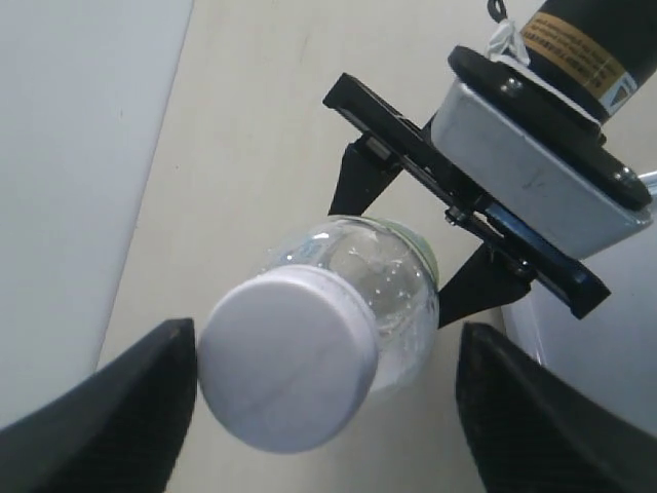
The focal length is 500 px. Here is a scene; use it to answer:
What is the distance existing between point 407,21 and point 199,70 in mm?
203

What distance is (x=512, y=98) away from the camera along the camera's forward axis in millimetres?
158

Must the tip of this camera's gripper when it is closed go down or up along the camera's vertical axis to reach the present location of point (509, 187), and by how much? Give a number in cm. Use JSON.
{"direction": "up", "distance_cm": 4.4}

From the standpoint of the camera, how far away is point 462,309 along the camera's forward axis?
24.1cm

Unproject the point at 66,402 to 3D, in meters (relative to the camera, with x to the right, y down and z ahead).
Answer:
(-0.041, 0.028, 0.080)

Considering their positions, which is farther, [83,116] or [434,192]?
[83,116]

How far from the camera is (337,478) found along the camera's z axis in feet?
1.025

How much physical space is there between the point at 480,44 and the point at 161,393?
1.160 feet

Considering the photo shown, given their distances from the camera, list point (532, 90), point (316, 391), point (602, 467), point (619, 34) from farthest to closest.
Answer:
point (619, 34) → point (532, 90) → point (316, 391) → point (602, 467)

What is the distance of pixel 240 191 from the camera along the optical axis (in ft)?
1.370

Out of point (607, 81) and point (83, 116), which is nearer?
point (607, 81)

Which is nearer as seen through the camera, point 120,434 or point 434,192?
point 120,434

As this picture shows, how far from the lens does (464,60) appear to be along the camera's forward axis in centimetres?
16.5

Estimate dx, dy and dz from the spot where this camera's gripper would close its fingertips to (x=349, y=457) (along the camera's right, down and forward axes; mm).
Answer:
(13, 112, 194)

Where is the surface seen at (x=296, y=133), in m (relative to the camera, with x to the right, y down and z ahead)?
(-0.025, -0.075, 0.415)

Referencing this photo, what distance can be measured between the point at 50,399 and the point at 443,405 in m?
0.290

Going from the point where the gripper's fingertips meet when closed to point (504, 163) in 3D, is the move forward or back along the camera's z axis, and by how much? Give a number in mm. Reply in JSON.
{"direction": "forward", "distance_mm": 40}

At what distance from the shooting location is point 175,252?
42.3 cm

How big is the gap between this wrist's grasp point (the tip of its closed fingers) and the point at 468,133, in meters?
0.086

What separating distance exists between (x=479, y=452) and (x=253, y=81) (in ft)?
1.318

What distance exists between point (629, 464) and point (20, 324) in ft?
1.289

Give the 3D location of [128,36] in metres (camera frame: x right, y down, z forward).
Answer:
(-0.172, -0.164, 0.445)

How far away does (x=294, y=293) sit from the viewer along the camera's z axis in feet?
0.349

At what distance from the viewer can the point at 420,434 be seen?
0.991 feet

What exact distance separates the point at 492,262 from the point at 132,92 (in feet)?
1.164

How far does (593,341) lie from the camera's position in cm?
28.2

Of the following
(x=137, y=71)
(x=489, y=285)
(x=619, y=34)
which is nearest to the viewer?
(x=619, y=34)
